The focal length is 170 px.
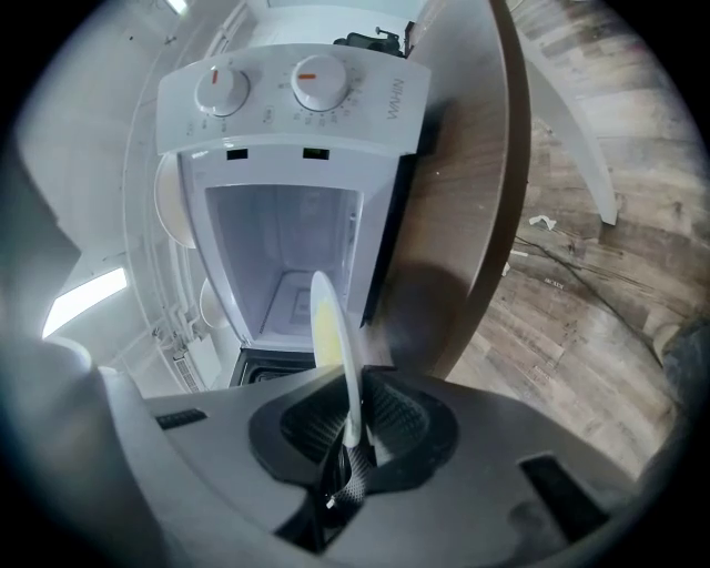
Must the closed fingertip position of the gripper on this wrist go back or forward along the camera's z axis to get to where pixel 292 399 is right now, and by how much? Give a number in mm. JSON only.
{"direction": "back", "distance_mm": 48}

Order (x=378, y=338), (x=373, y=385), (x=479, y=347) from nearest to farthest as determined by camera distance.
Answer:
(x=373, y=385) → (x=378, y=338) → (x=479, y=347)

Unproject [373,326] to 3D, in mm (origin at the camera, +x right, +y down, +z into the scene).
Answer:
(28, 76, 271)

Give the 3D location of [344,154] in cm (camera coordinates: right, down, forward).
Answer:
(-1.1, -11.7, 13.4)

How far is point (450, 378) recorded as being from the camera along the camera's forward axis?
0.931 metres

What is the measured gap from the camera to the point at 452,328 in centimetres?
9.9

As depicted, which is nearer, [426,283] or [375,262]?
[426,283]

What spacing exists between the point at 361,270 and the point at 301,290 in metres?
0.300

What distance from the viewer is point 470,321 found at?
0.314 ft

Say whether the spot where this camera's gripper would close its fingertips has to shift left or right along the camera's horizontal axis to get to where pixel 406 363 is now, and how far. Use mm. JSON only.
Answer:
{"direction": "right", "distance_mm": 57}

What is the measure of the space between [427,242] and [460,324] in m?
0.070

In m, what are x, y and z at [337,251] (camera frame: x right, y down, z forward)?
(-0.054, -0.086, 0.478)

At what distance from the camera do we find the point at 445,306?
0.352ft

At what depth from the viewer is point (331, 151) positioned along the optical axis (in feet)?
0.428

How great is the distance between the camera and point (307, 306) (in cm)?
42.2

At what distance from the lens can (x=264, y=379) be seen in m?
0.255

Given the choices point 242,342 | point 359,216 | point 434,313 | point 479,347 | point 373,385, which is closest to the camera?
point 373,385

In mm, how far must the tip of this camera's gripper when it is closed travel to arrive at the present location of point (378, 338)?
146

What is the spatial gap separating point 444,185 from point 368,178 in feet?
0.247

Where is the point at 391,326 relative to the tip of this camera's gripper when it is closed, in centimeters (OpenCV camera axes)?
(5.0, 0.3, 9.3)

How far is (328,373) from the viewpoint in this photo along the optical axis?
0.089 metres

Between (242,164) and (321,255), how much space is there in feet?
1.176

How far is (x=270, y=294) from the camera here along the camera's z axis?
37.8 cm

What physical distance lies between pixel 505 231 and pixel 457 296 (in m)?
0.048

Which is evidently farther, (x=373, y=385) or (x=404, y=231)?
(x=404, y=231)

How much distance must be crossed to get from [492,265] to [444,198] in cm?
6.1

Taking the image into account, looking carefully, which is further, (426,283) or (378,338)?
(378,338)
